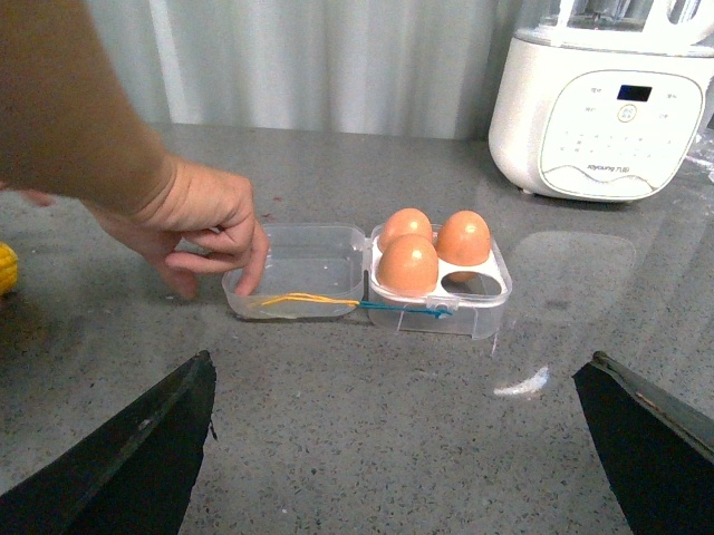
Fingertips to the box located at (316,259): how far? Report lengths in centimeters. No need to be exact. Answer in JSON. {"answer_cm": 31}
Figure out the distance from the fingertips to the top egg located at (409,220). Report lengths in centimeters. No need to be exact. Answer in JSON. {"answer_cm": 25}
